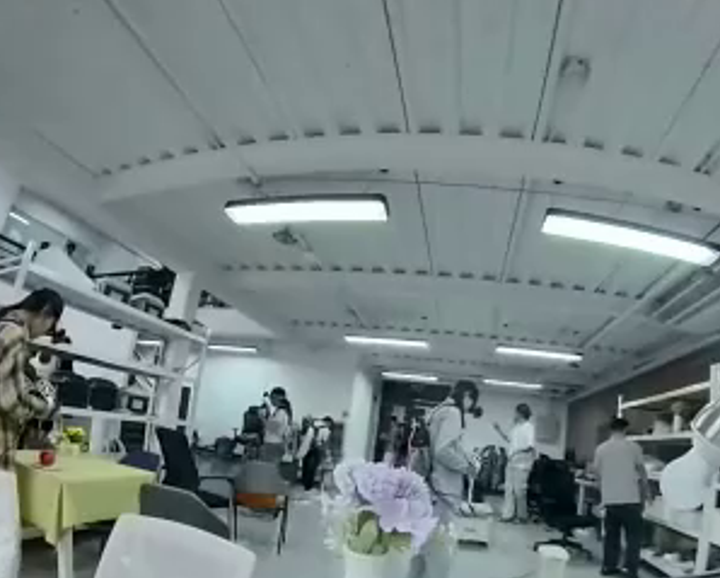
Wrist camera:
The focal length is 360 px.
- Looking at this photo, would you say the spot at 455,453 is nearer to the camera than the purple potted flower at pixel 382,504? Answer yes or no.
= no
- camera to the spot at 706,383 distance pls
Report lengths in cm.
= 214.9
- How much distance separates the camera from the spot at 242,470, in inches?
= 104.2
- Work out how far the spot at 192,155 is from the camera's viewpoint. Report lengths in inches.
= 105.5
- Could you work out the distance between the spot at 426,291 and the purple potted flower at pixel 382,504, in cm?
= 368.0
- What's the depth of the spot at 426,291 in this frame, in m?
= 3.939
